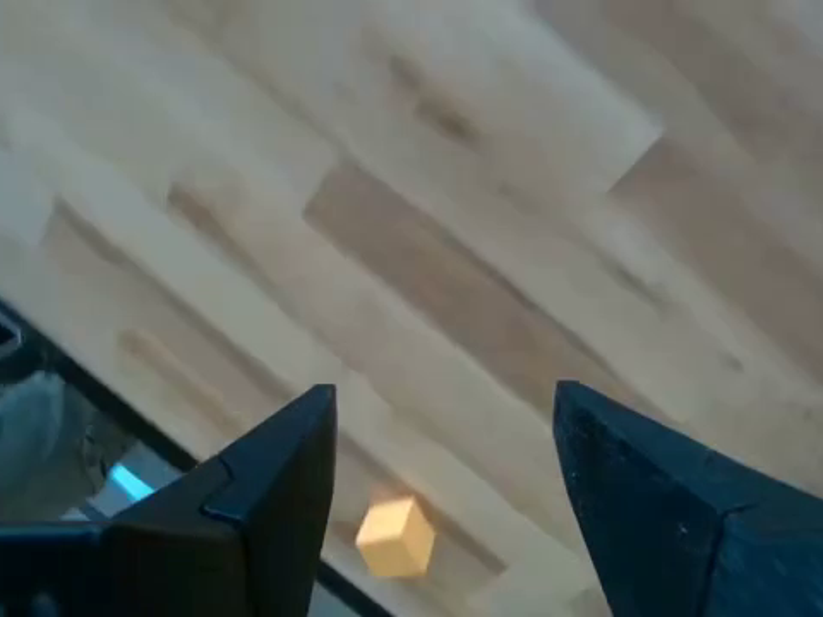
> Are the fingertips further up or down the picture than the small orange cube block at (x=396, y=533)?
The fingertips are further up in the picture.
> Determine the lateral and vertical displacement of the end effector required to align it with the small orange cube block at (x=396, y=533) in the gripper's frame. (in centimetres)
To center the small orange cube block at (x=396, y=533) on the tool axis, the gripper moves 1 cm left and 17 cm down.
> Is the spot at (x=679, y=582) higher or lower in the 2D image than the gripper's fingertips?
The spot at (x=679, y=582) is lower in the 2D image.
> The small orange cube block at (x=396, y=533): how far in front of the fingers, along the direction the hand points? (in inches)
Counting only the direction the gripper points, the small orange cube block at (x=396, y=533) is ahead of the jaw tips by 6 in.
